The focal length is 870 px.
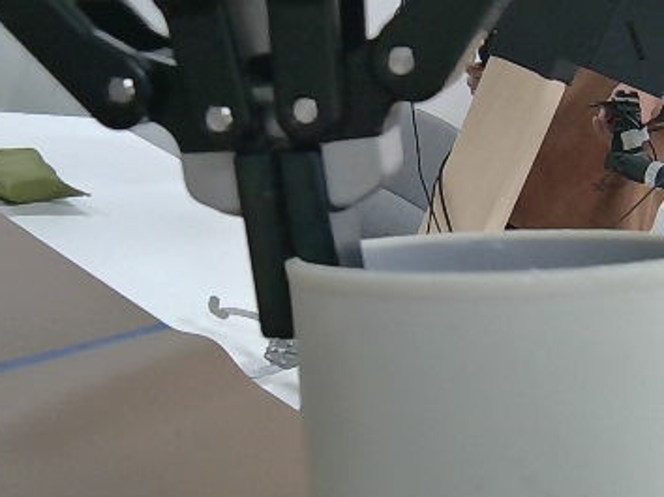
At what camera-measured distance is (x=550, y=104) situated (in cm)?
122.5

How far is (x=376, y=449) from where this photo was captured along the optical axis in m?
0.137

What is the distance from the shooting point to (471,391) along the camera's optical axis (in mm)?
128

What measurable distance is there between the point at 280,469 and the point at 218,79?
50.0 centimetres

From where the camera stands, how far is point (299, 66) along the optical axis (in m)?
0.152

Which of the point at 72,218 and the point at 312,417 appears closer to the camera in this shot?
the point at 312,417

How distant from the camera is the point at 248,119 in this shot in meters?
0.157

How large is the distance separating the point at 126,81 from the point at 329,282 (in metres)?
0.055

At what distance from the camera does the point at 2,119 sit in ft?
4.894

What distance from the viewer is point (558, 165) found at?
5.265ft

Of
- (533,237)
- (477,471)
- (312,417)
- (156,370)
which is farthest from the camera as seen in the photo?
(156,370)

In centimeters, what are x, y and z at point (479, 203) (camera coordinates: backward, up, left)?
(-126.0, 6.6, -21.6)

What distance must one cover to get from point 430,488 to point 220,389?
1.907 ft

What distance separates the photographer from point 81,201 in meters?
1.271

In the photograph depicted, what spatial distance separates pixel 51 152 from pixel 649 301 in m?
1.399

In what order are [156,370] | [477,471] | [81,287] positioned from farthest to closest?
[81,287] > [156,370] > [477,471]

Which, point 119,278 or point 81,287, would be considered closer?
point 81,287

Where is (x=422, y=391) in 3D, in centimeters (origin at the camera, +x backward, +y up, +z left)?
(-13.1, -2.2, -1.4)

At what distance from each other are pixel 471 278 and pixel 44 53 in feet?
0.304

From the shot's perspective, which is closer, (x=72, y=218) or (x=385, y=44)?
(x=385, y=44)

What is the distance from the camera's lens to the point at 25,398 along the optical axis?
60.2cm

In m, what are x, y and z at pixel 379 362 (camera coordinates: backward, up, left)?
(-0.134, -0.018, -0.007)
